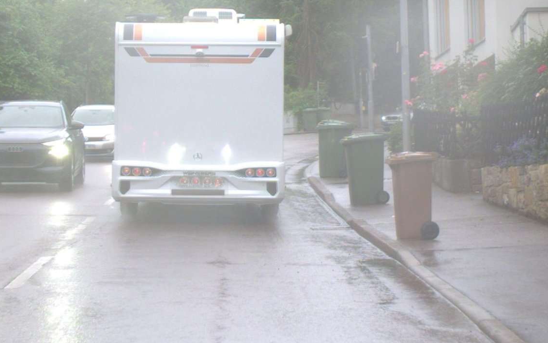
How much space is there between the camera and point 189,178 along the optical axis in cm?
2089

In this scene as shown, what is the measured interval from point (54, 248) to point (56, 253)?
85 cm

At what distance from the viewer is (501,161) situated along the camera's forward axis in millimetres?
22777

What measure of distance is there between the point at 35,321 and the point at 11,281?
2.89m

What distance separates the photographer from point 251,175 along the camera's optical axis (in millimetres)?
20955

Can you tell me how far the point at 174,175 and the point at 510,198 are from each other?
14.9ft

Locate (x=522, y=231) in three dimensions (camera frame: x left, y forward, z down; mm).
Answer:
(-2761, 18583, 660)

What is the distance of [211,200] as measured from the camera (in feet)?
68.7

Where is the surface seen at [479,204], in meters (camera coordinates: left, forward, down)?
(-2.86, 23.28, 0.46)

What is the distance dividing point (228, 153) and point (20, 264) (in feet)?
17.3

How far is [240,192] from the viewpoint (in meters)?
21.0

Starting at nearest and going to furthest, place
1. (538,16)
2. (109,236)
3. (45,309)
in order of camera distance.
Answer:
(45,309) → (109,236) → (538,16)

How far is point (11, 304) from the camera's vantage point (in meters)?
12.9

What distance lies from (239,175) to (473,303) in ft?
28.7

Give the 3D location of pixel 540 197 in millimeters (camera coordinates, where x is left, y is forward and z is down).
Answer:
(-3181, 19978, 314)

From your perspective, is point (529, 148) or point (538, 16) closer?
point (529, 148)

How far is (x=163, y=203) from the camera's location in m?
20.9

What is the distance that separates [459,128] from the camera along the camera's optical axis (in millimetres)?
26848

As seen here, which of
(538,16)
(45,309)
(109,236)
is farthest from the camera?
(538,16)

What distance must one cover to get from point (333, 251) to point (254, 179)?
364cm

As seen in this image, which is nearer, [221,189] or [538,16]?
[221,189]

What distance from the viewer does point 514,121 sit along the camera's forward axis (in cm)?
2163
